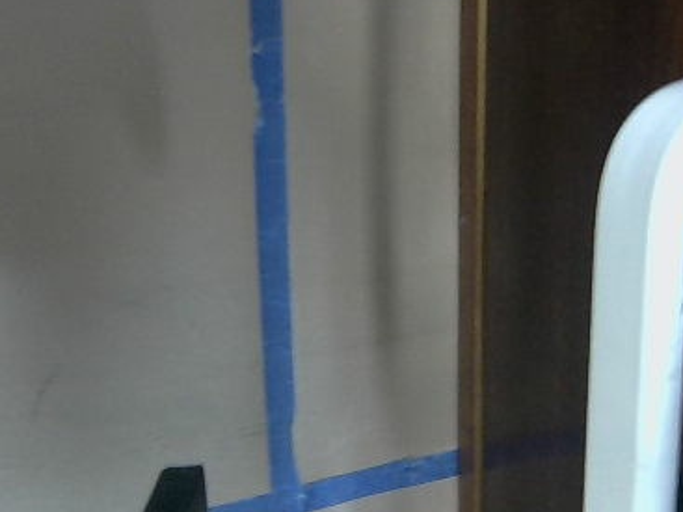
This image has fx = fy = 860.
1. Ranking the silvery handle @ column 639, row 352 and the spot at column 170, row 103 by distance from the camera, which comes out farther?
The spot at column 170, row 103, it's more distant.
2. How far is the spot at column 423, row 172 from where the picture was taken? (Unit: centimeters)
The depth is 28.2 centimeters.
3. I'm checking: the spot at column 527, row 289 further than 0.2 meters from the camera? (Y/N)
Y
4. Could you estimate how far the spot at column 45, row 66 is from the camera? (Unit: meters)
About 0.233 meters.
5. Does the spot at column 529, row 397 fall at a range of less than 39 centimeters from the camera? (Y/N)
Y
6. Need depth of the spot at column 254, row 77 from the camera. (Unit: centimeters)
Around 25.5 centimeters.
